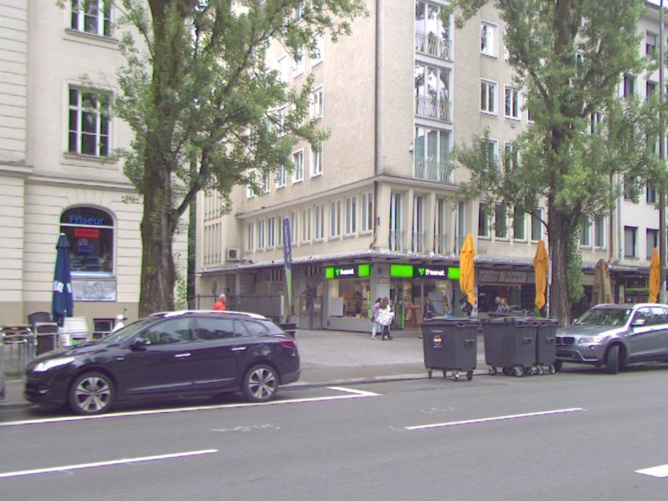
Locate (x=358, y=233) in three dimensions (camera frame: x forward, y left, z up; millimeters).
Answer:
(29410, -1071, 728)

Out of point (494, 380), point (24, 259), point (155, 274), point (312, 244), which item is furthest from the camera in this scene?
point (312, 244)

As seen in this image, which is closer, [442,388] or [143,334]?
[143,334]

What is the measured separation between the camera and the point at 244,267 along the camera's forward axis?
125 feet

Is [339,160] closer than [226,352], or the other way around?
[226,352]

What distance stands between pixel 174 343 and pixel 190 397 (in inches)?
46.4

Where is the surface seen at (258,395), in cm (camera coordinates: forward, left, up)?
(1051, 125, -229)

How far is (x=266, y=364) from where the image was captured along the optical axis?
10.8 meters

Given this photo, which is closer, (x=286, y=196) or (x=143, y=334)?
(x=143, y=334)

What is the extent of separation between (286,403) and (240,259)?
28.9 metres

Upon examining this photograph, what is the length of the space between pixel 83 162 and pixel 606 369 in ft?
56.6

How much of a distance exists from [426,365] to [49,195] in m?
14.0

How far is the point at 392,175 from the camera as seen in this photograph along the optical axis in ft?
93.5

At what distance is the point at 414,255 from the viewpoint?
2924 centimetres

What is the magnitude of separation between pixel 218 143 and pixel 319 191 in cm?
1788

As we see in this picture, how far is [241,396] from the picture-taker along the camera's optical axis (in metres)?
10.4

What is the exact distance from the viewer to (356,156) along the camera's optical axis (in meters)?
29.8

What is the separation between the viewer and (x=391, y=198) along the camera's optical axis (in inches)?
1147

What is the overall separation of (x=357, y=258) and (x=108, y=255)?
11.1 m

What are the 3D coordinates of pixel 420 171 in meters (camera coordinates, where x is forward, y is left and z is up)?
(29.62, -3.90, 3.38)

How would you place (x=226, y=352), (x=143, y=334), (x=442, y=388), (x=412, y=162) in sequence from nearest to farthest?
1. (x=143, y=334)
2. (x=226, y=352)
3. (x=442, y=388)
4. (x=412, y=162)

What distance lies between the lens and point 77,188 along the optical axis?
2181cm

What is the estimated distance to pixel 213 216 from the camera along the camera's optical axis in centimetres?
4126
